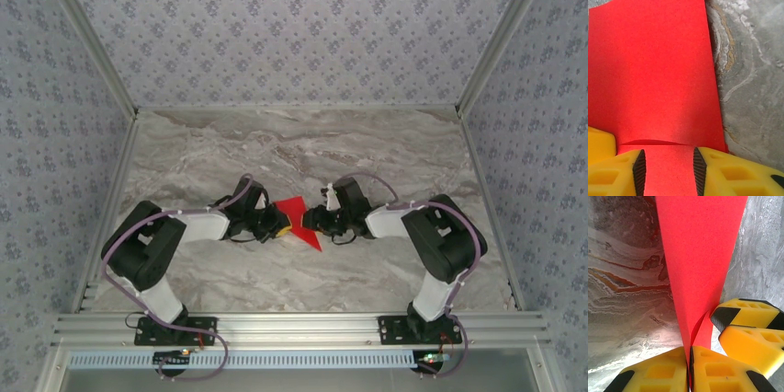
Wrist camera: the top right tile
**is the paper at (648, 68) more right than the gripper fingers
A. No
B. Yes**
A. No

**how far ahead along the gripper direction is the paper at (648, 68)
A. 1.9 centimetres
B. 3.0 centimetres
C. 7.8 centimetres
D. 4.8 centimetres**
B. 3.0 centimetres

